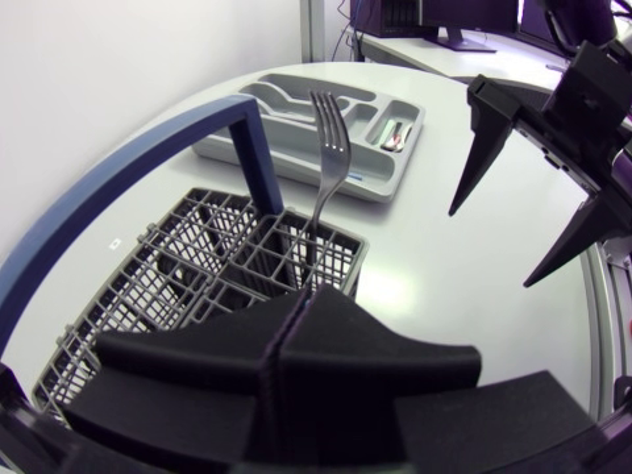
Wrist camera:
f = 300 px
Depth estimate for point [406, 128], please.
495 millimeters

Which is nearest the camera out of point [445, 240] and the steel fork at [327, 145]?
the steel fork at [327, 145]

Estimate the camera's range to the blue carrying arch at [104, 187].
79 millimeters

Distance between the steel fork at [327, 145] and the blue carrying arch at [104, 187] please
139 millimeters

